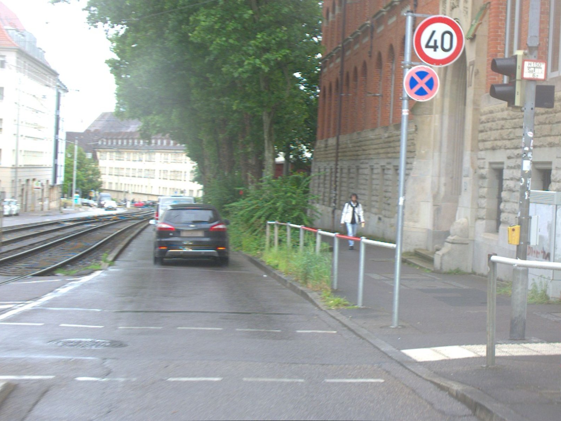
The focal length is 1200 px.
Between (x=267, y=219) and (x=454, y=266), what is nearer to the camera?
(x=454, y=266)

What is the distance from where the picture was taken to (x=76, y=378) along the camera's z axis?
389 inches

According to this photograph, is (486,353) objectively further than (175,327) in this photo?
No

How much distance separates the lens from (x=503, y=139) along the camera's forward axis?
903 inches

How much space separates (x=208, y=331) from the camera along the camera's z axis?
544 inches

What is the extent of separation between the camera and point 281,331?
558 inches

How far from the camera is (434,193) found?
28422mm

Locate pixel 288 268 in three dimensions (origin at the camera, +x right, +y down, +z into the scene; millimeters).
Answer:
(174, 1204, 25234)

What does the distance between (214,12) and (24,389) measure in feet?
92.9

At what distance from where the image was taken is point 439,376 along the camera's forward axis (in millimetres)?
10271

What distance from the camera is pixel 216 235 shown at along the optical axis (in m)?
27.8

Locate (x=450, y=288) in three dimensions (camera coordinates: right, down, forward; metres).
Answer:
(2.83, 1.30, 20.08)

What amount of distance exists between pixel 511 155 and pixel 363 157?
27765 millimetres

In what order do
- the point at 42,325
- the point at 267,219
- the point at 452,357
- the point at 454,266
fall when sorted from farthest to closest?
the point at 267,219, the point at 454,266, the point at 42,325, the point at 452,357

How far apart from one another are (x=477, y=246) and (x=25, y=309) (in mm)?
11129

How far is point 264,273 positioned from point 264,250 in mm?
7315

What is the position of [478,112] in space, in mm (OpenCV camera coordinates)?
(4027, -1980, 24456)

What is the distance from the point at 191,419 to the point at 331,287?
11163 millimetres

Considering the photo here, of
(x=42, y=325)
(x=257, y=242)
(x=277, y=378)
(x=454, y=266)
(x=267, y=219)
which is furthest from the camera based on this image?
(x=267, y=219)

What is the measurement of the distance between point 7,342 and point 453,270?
1352cm

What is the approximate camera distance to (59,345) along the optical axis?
12.0m

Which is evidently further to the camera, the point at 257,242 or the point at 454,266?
the point at 257,242

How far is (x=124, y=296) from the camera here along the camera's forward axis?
1857 centimetres
